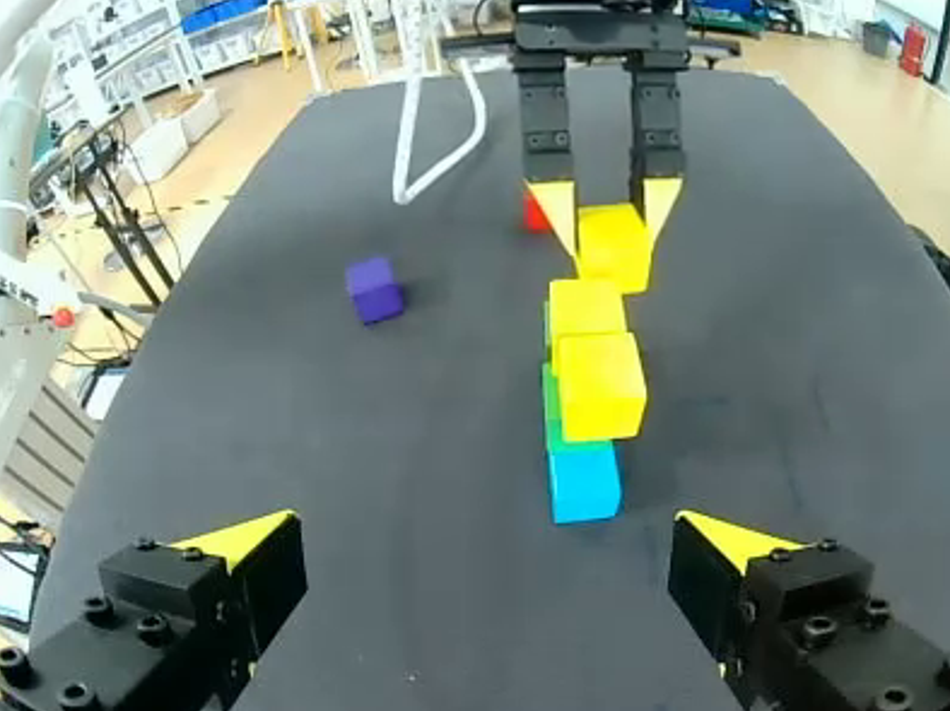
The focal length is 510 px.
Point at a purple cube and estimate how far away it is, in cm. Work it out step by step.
Position in the image: (370, 280)
Edge pixels: (362, 261), (386, 316)
Size in the image = sqrt((386 - 362)^2 + (316 - 261)^2) = 60 px
True size: about 4.1 cm
Depth = focal length * true size / size in the image = 510 * 4.1 / 60 = 34.9 cm
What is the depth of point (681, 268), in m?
0.346
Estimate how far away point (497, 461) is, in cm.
26.2
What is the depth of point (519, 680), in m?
0.187
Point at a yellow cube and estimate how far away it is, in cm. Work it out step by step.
Position in the image: (603, 377)
Edge pixels: (596, 335), (606, 438)
Size in the image = sqrt((606 - 596)^2 + (438 - 335)^2) = 103 px
True size: about 4.0 cm
Depth = focal length * true size / size in the image = 510 * 4.0 / 103 = 19.8 cm
